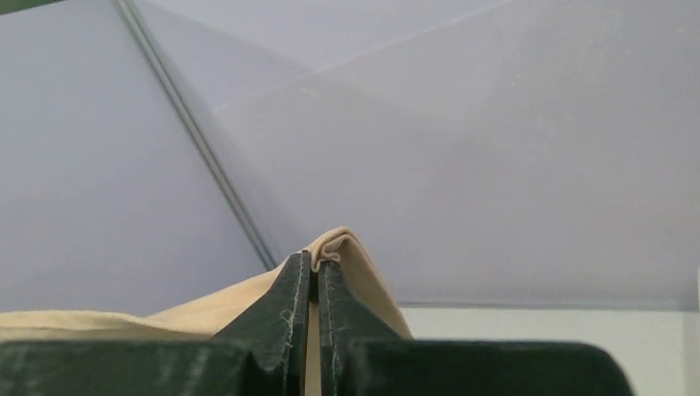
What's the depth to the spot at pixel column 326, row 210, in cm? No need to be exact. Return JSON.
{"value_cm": 107}
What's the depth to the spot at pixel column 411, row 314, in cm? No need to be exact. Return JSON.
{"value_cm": 105}
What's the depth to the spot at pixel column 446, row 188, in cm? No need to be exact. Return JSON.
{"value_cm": 89}
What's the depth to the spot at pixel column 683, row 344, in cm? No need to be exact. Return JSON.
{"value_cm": 73}
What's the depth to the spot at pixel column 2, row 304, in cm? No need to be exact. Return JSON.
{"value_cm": 75}
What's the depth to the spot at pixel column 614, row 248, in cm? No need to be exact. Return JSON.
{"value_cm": 80}
